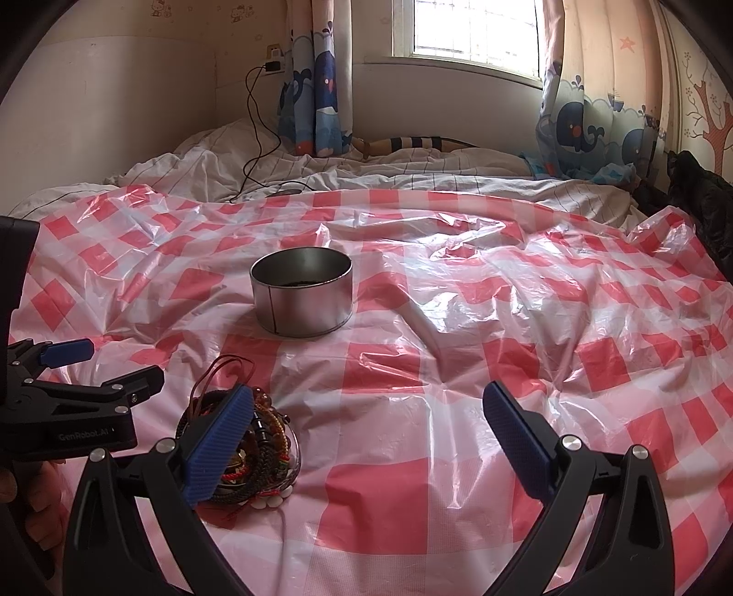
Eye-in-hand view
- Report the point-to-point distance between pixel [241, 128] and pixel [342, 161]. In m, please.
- 0.363 m.
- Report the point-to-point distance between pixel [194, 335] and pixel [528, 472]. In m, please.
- 0.273 m.
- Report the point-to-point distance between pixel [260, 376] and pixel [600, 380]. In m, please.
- 0.300 m.
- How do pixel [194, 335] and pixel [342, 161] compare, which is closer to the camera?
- Pixel [194, 335].
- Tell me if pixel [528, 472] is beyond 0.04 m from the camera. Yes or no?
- Yes.
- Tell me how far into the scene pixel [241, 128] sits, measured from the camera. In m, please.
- 0.709 m.
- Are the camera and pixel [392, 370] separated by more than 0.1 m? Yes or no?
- Yes.
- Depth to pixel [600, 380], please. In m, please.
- 0.188 m.
